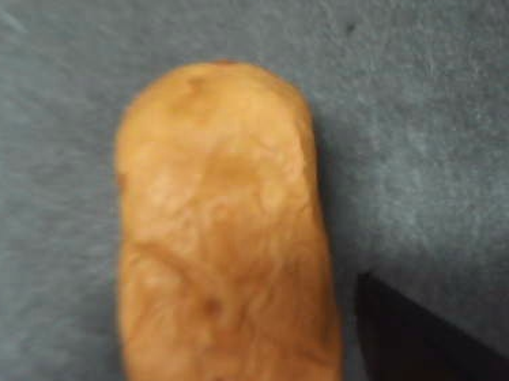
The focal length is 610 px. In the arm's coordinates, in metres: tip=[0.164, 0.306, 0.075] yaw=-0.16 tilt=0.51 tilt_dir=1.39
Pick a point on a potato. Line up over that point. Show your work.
Potato: at (223, 255)
Where the gripper would land: (177, 296)
Gap right in the picture: about 0.010 m
Gap up in the picture: about 0.009 m
Picture right, in the arm's axes = (cos(yaw), sin(yaw)) = (cos(-0.16), sin(-0.16)) = (0.987, -0.159)
Picture up, in the arm's axes = (-sin(yaw), cos(yaw)) = (0.159, 0.987)
Move = gap right * picture right + gap up * picture up = 0.010 * (0.987, -0.159) + 0.009 * (0.159, 0.987) = (0.011, 0.007) m
Target = tip + move = (0.164, 0.306) + (0.011, 0.007) = (0.175, 0.313) m
Length of the move = sqrt(0.011^2 + 0.007^2) = 0.013 m
Lined up before the move (within 0.02 m)? 0.013 < 0.02, so yes
